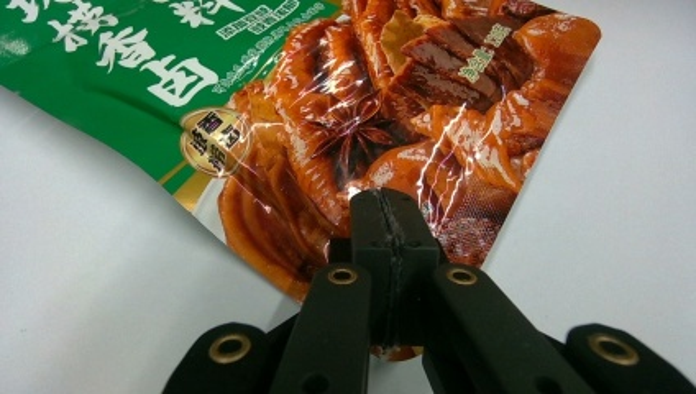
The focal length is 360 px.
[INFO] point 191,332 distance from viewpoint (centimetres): 10.4
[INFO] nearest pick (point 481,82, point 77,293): point 77,293
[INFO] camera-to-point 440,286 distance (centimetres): 6.7
